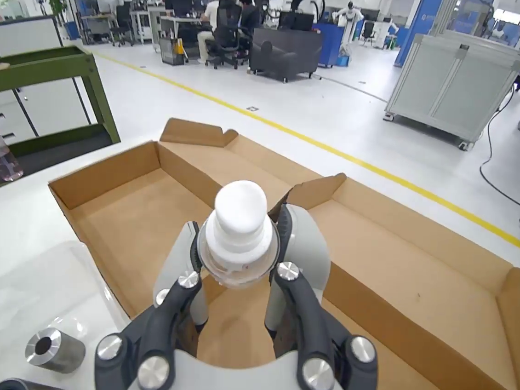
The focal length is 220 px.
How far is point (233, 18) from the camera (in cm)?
343.2
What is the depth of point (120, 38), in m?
4.803
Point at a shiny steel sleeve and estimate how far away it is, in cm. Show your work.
Position in the image: (54, 349)
Endpoints: (28, 342), (84, 358)
Apparent size = sqrt((84 - 28)^2 + (358 - 342)^2) = 58 px
True size: about 6.0 cm
Distance from the camera = focal length * true size / apparent size = 220 * 6.0 / 58 = 22.8 cm
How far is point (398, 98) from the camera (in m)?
2.392
